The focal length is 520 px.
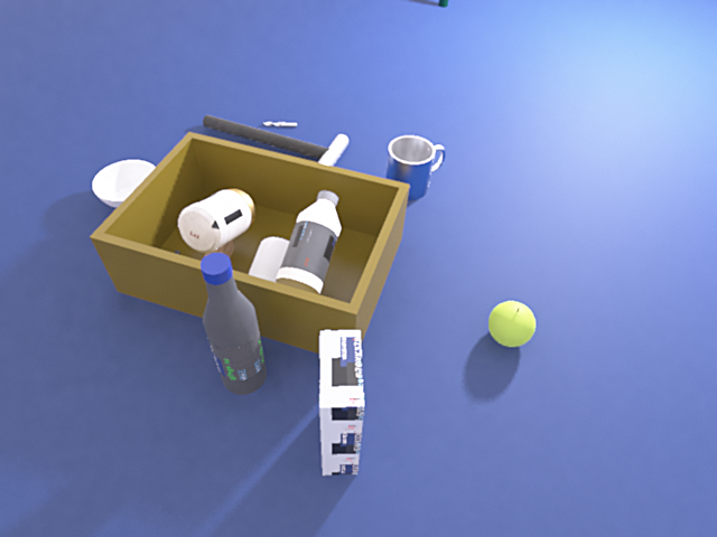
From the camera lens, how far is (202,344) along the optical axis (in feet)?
2.405

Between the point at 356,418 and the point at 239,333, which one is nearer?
the point at 356,418

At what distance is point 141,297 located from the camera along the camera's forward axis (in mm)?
775

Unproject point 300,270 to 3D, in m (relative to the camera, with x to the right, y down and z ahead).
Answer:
(-0.077, 0.002, 0.691)

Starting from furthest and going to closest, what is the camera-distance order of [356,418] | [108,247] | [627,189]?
[627,189], [108,247], [356,418]

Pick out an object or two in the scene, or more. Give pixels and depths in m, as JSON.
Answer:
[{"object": "bowl", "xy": [120, 180], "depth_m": 0.933}, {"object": "mug", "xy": [409, 170], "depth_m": 0.895}, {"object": "bottle", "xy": [312, 245], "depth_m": 0.705}, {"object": "box", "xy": [341, 401], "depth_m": 0.487}]

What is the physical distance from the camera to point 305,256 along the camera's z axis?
698 millimetres

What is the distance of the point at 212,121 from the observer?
3.440 feet

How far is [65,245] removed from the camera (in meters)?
0.845

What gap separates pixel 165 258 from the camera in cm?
67.6

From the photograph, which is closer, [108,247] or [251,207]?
[108,247]

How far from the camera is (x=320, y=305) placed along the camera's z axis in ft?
2.102

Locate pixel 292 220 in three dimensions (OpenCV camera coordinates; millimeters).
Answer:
(-114, -83, 898)

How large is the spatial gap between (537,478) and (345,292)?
1.198 feet

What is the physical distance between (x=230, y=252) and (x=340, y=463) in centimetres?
39.4

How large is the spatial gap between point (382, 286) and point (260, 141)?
433 mm

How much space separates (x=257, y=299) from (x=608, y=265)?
22.92 inches

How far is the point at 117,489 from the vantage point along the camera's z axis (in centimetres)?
60.1
